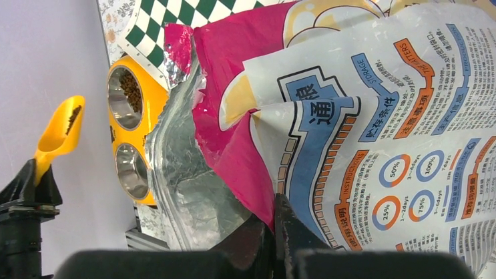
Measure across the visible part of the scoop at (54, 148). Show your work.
Real size ≈ 17.5 cm
Opposite edges: (35, 183), (83, 97)
Apparent size = √((83 - 35)² + (183 - 97)²) = 98 px
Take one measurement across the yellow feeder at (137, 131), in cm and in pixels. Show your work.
Real size ≈ 31.9 cm
Opposite edges: (137, 63), (137, 202)
Apparent size = 202 - 63 = 139 px
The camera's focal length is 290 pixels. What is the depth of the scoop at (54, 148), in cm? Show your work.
Distance from the camera = focal length × real size / apparent size = 290 × 17.5 / 98 = 51.8 cm
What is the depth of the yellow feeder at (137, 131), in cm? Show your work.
Distance from the camera = focal length × real size / apparent size = 290 × 31.9 / 139 = 66.6 cm
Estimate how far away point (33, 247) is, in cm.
47.9
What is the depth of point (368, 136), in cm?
16.7
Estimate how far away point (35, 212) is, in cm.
48.3
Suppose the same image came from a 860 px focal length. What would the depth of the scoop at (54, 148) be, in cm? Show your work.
Distance from the camera = focal length × real size / apparent size = 860 × 17.5 / 98 = 153.6 cm
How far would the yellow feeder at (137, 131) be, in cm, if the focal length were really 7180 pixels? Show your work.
Distance from the camera = focal length × real size / apparent size = 7180 × 31.9 / 139 = 1647.8 cm
